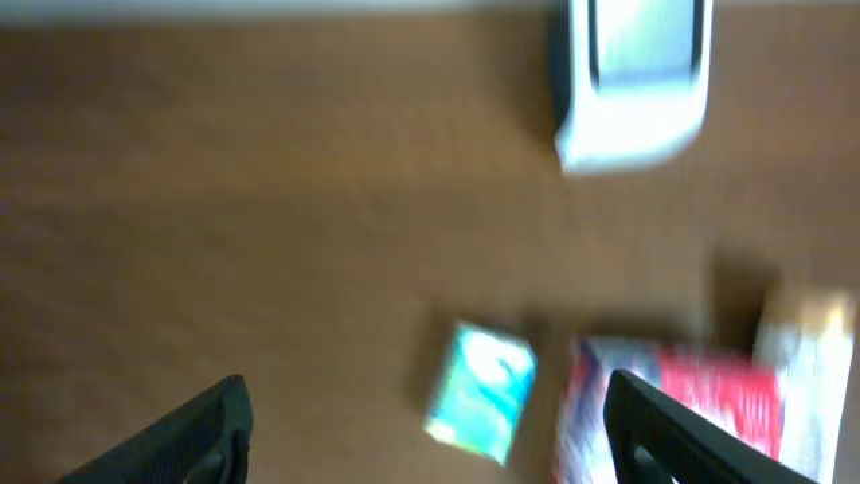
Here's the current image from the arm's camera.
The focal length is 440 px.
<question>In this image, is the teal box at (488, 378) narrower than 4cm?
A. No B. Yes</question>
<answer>A</answer>
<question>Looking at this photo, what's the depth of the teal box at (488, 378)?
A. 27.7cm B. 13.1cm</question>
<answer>A</answer>
